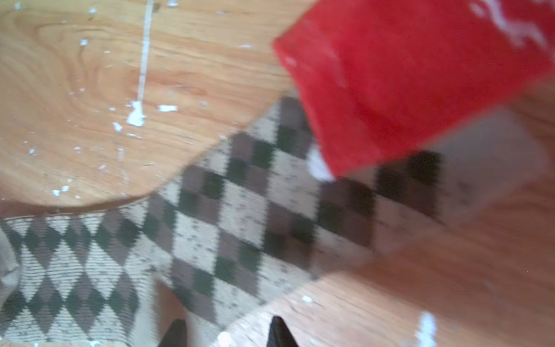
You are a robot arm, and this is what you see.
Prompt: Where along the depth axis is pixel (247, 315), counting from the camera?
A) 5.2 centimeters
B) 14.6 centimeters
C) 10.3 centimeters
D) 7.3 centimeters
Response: B

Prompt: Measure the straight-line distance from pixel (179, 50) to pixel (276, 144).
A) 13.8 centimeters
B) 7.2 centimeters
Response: B

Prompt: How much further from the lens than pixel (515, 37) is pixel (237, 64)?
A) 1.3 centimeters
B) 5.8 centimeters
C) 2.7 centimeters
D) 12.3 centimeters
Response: C

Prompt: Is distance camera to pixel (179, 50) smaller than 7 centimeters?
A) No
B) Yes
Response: A

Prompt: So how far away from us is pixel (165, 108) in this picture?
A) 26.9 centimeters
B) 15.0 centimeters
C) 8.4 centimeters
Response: B

